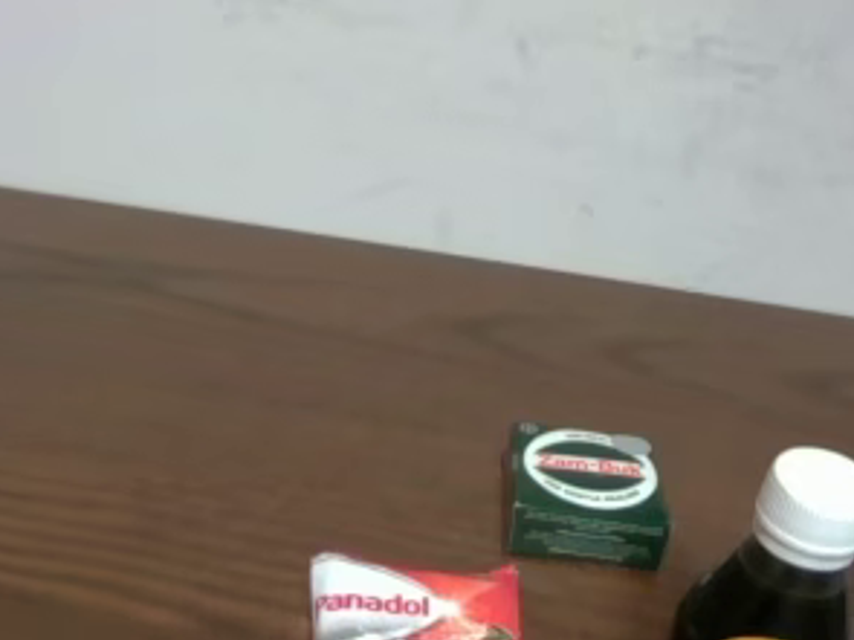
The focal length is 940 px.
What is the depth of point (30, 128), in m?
0.585
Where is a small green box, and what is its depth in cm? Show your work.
Location: (589, 505)
Edge pixels: (511, 487), (663, 504)
Apparent size = √((663 - 511)² + (504 - 487)²) = 153 px
Physical size ≈ 6.1 cm
Depth = focal length · physical size / apparent size = 940 · 6.1 / 153 = 37.5 cm
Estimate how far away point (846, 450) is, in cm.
47.9
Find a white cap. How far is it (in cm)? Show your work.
Location: (820, 499)
Edge pixels: (797, 567), (836, 451)
Apparent size = √((836 - 797)² + (567 - 451)²) = 122 px
Physical size ≈ 3.3 cm
Depth = focal length · physical size / apparent size = 940 · 3.3 / 122 = 25.4 cm
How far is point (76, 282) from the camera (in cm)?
51.8
